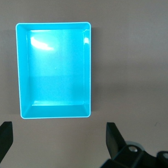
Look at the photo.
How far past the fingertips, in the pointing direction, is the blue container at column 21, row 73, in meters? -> 0.378 meters along the approach axis.
